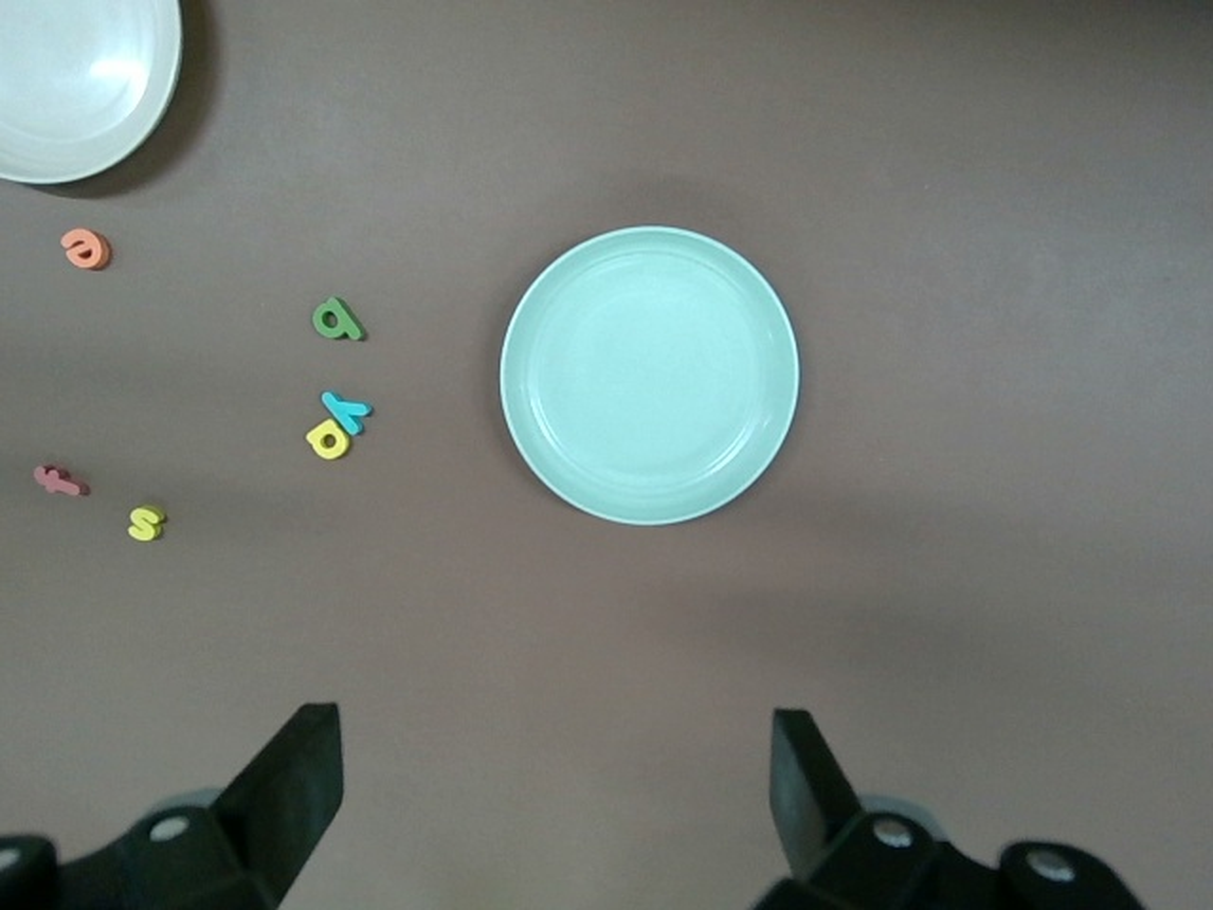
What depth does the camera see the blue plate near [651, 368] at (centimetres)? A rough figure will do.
The depth is 51 centimetres.
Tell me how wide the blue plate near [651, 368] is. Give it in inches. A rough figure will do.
roughly 8 inches
